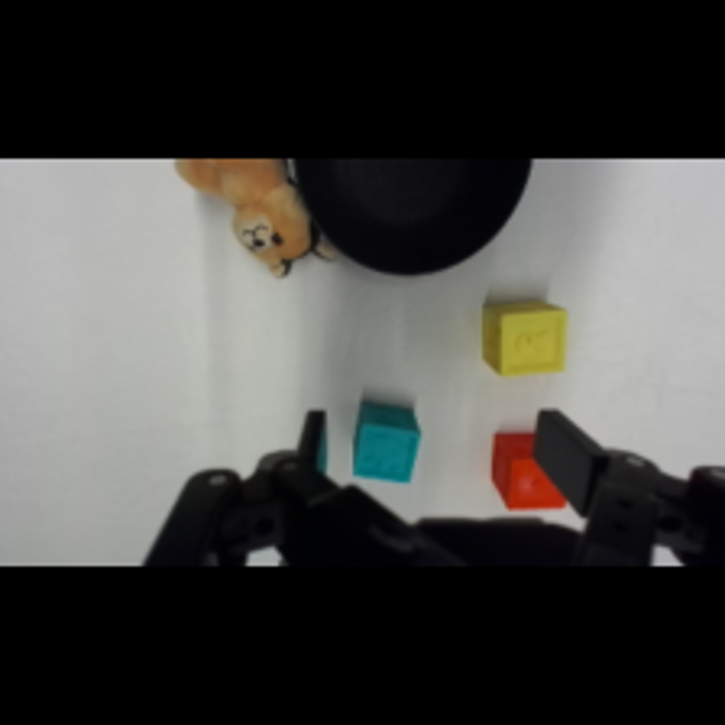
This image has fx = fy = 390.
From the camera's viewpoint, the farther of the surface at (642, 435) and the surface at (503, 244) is the surface at (642, 435).
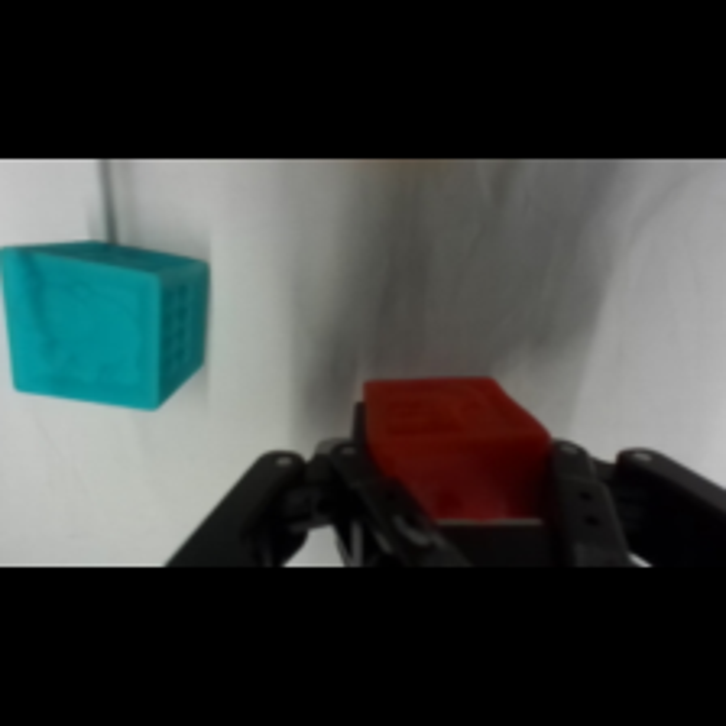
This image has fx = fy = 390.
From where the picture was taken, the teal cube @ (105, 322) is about 0.146 m away.
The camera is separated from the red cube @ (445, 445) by 0.113 m.
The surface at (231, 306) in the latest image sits 0.193 m from the camera.
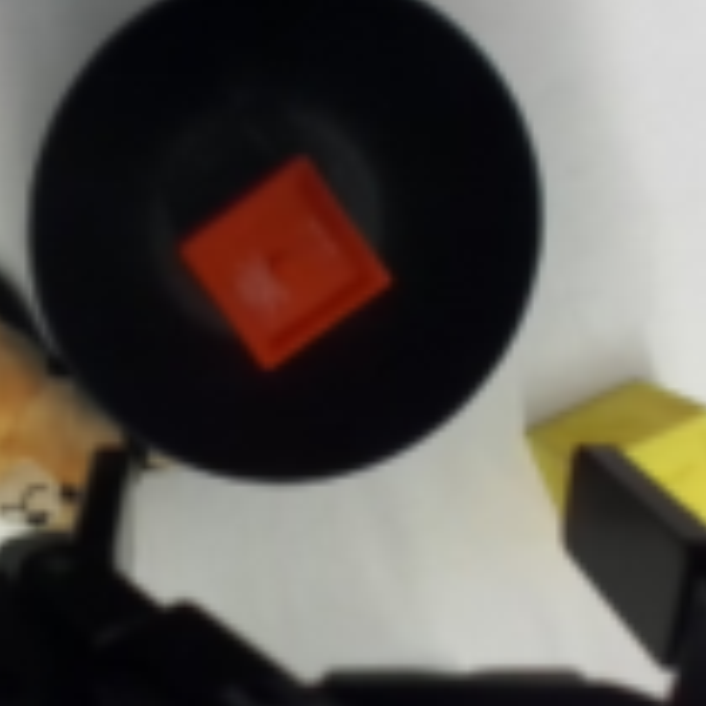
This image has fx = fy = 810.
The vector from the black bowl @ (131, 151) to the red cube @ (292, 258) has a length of 0.077 m.
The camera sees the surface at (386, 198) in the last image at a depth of 0.342 m.
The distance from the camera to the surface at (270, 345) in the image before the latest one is 0.199 m.
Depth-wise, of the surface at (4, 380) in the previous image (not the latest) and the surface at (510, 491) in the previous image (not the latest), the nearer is the surface at (510, 491) in the previous image (not the latest).
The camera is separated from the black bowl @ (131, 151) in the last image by 0.309 m.
